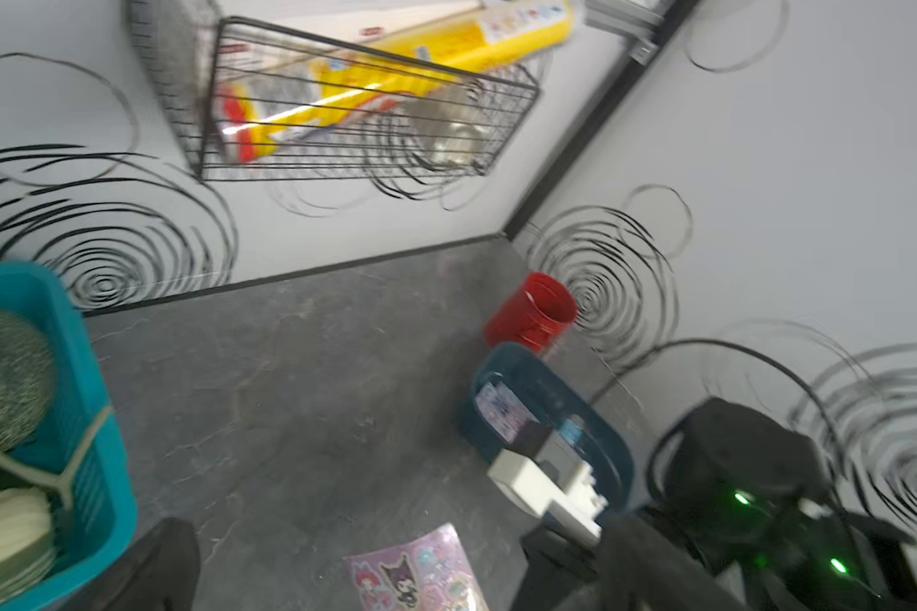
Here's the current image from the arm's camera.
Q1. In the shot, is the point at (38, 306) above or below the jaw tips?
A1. Above.

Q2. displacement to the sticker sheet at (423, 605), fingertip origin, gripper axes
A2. 1.7 centimetres right, 18.4 centimetres down and 8.7 centimetres forward.

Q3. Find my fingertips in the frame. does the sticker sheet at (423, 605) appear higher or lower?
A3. Lower.

